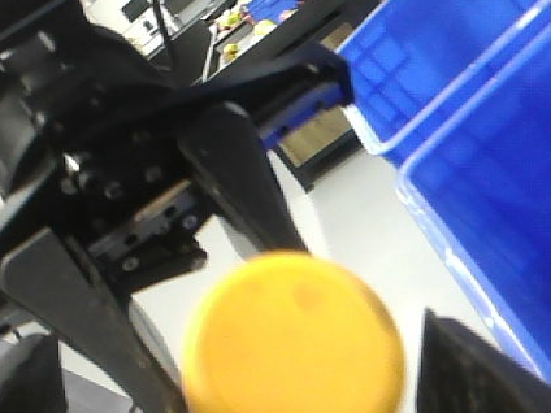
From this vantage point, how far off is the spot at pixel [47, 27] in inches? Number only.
7.7

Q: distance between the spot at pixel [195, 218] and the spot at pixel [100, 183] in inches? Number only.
1.7

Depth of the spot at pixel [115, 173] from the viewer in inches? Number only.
7.2

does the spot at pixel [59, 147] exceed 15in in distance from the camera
no

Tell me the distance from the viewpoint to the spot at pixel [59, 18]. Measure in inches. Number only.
7.7

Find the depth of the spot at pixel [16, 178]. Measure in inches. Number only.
7.2

